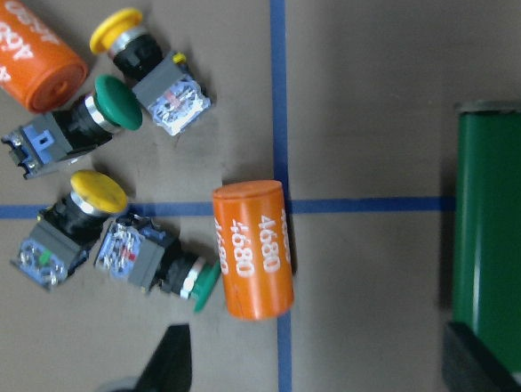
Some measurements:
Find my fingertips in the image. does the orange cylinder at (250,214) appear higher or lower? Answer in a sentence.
The orange cylinder at (250,214) is higher in the image.
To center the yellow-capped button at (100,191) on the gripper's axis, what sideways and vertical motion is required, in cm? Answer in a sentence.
In the tool frame, pointing the fingers straight at the yellow-capped button at (100,191) calls for a shift of 13.2 cm left and 4.0 cm up.
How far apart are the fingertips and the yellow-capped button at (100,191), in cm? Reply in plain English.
Straight-line range from the fingertips to the yellow-capped button at (100,191): 17.4 cm.
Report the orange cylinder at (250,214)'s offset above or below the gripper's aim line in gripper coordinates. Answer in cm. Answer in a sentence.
The TCP, moving up or down in the end effector's frame to center on the orange cylinder at (250,214), needs to go 2.8 cm up.
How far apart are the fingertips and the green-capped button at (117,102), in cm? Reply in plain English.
Straight-line range from the fingertips to the green-capped button at (117,102): 17.5 cm.
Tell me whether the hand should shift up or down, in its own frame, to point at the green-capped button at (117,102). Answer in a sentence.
In the gripper's own frame, pointing straight at the green-capped button at (117,102) requires the gripper to move up.
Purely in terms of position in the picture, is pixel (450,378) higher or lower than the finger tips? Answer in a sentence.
In the picture, pixel (450,378) appears lower than the finger tips.
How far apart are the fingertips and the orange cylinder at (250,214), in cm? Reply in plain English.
Straight-line range from the fingertips to the orange cylinder at (250,214): 10.1 cm.
